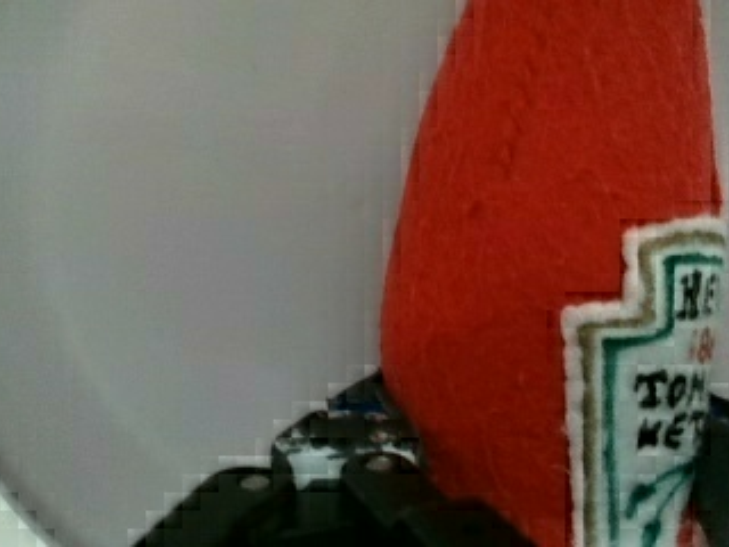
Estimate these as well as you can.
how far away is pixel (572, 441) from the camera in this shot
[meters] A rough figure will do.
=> 0.12 m.
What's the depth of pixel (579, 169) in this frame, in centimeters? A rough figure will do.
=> 12 cm.
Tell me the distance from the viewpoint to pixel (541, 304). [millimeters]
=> 123 mm.
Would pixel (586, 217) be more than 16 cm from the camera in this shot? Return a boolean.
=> False
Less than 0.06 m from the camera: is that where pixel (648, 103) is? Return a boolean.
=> False
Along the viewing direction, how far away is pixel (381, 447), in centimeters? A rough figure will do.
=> 11 cm.
